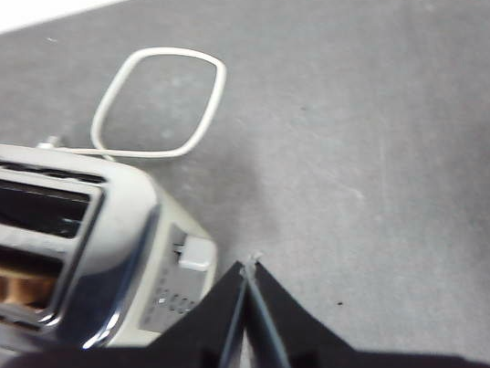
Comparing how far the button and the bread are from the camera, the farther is the button.
